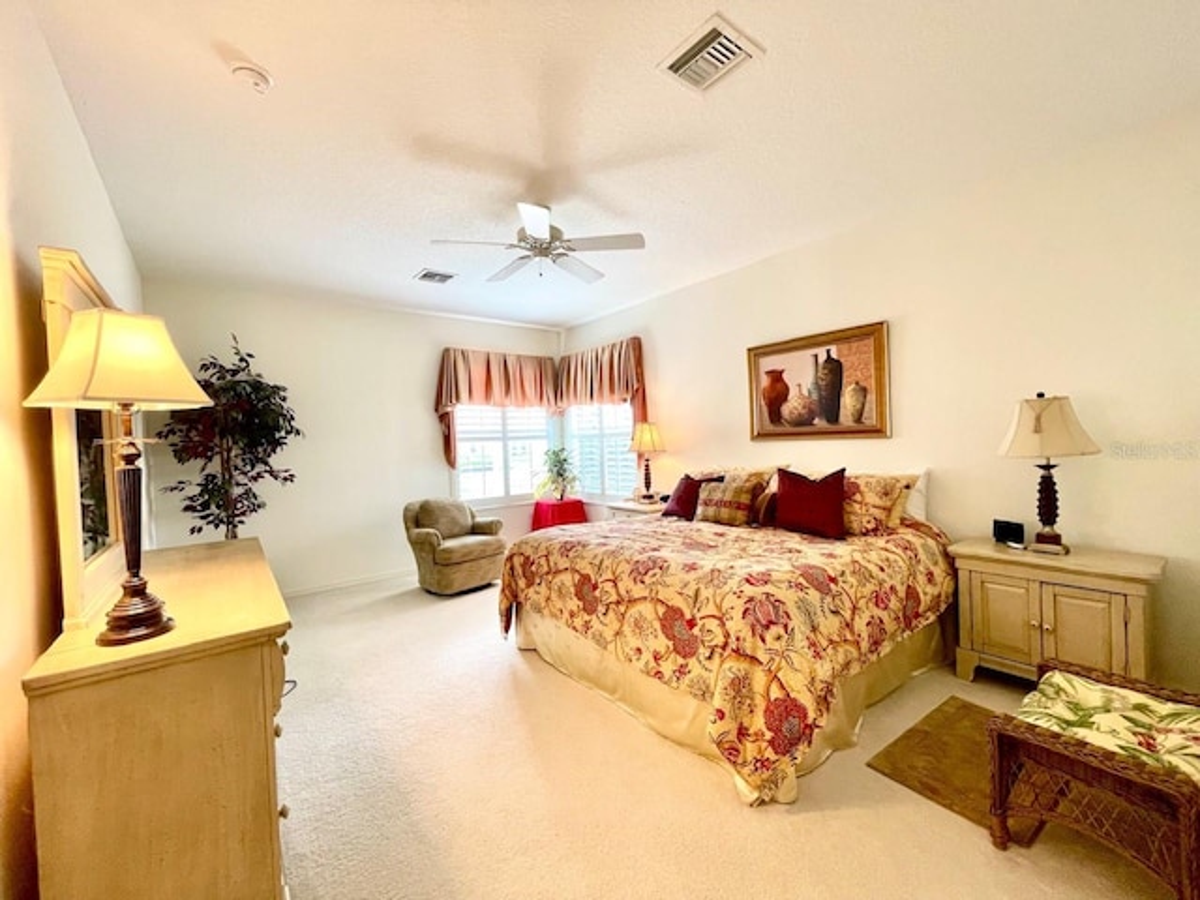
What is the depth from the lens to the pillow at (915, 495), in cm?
318.2
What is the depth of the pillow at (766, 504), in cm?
348.5
